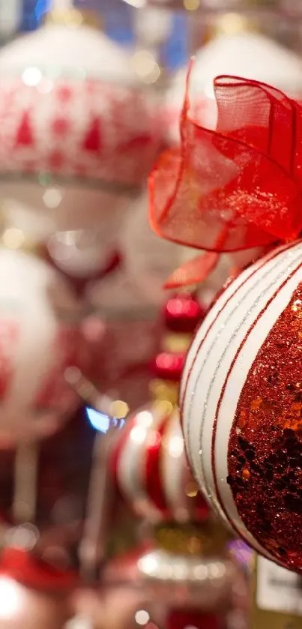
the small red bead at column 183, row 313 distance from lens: 27.4 inches
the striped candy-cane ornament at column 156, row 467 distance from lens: 27.7 inches
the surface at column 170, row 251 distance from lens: 30.9 inches
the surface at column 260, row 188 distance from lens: 21.6 inches
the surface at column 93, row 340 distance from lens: 31.5 inches
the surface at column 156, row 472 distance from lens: 27.7 inches
